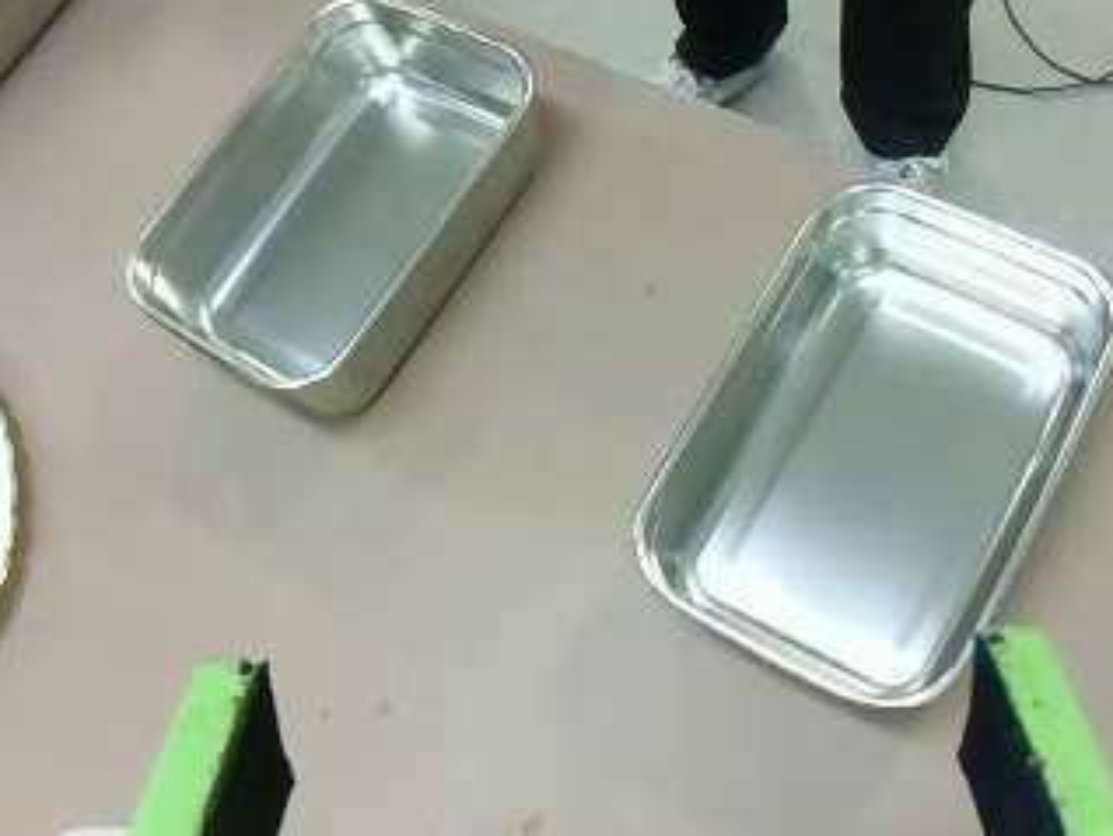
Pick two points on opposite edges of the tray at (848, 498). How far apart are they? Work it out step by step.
Actual size ≈ 13.5 cm
Opposite edges: (732, 354), (1035, 522)
Size in the image = sqrt((1035 - 732)^2 + (522 - 354)^2) = 346 px
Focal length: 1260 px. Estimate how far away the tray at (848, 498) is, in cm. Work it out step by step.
Depth = focal length * actual size / size in the image = 1260 * 13.5 / 346 = 49.2 cm
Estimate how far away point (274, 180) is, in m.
0.60
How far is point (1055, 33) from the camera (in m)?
1.60
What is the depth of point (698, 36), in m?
1.51
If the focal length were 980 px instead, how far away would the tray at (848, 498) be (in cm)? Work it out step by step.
Depth = focal length * actual size / size in the image = 980 * 13.5 / 346 = 38.2 cm
